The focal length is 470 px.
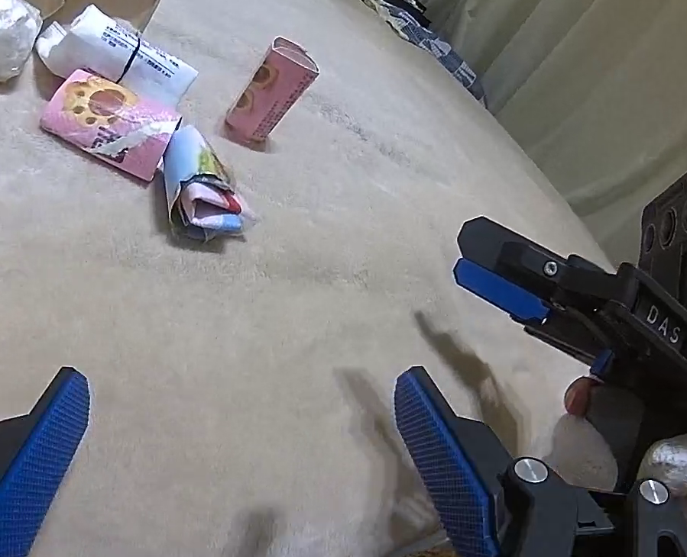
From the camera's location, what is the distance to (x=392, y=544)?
20.1cm

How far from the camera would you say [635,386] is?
18.9 cm

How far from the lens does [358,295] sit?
0.862 ft

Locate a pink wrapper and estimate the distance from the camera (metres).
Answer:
(110, 122), 0.184 metres

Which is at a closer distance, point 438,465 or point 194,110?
point 438,465

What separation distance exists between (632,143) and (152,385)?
59.57 inches

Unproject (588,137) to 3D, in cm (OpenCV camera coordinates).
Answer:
(82.6, -43.5, 135.5)

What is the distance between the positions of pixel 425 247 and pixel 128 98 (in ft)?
0.744

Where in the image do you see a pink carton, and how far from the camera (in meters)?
[270, 90], 0.261 meters

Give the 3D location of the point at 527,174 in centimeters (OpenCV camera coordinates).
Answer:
(36.9, -19.5, 86.6)

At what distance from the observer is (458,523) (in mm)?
85

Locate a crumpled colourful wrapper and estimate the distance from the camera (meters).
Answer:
(202,189), 0.183 meters

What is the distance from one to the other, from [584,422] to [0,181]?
0.280 meters

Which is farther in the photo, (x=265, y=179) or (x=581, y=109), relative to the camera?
(x=581, y=109)

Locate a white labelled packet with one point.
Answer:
(121, 56)

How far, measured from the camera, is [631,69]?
4.060ft

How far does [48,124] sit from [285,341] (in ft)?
0.481

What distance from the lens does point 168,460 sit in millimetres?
139

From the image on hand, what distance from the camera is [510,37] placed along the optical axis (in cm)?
170.2

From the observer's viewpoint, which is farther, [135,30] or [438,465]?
[135,30]

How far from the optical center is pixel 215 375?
17.2 centimetres
